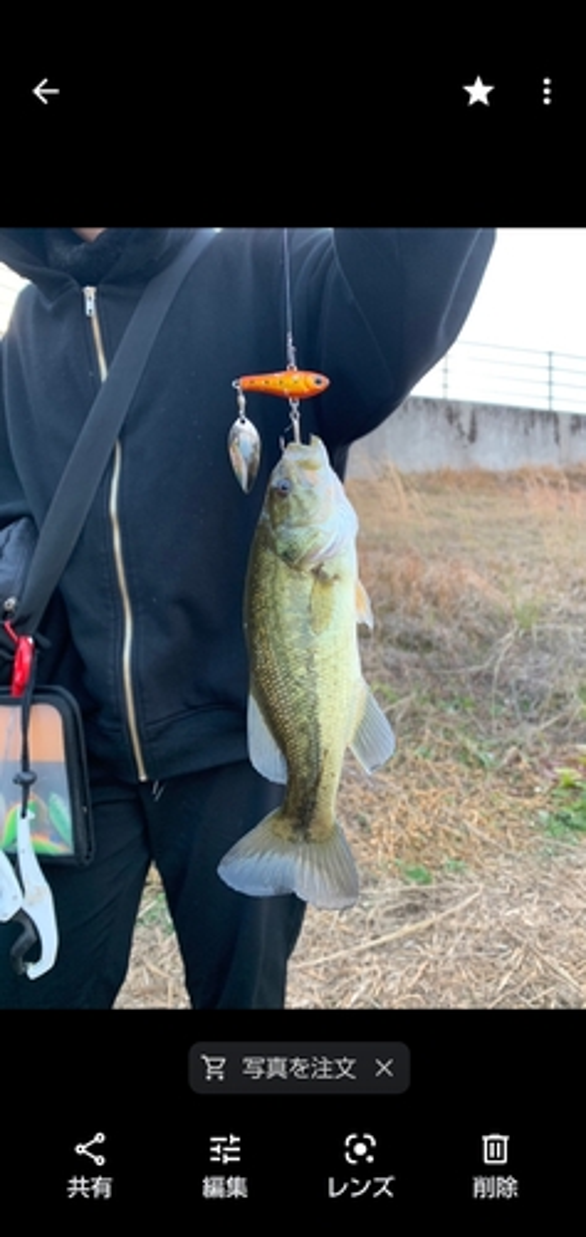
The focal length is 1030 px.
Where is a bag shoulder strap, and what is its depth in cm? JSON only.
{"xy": [100, 436], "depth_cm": 100.3}
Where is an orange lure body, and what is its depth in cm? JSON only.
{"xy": [285, 384], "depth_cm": 82.6}
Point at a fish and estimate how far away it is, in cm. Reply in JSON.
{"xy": [307, 684], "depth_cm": 87.5}
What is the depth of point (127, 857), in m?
1.127
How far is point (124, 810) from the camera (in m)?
1.113
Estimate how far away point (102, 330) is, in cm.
104.5
